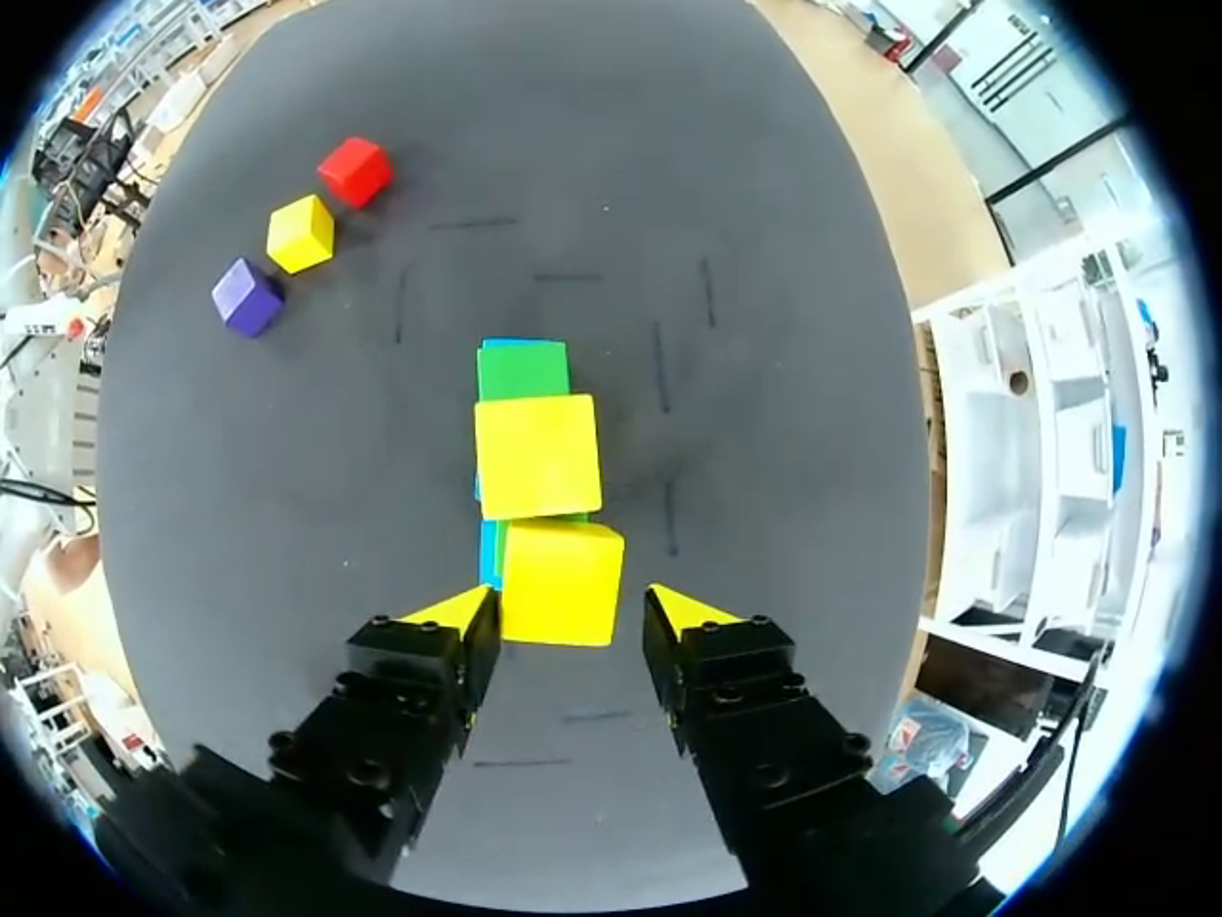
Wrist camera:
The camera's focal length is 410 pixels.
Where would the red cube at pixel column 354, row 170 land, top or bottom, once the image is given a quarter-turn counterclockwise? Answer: Bottom
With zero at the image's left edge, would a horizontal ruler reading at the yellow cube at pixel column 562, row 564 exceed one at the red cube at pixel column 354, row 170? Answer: Yes
